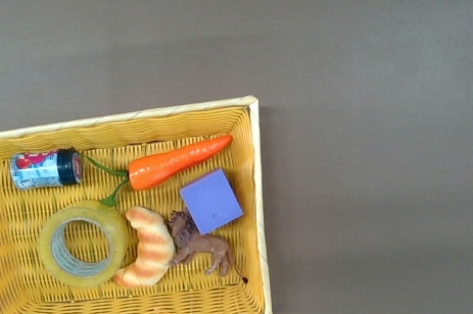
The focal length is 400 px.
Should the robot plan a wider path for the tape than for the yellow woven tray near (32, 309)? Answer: no
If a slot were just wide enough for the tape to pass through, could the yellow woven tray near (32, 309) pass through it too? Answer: no
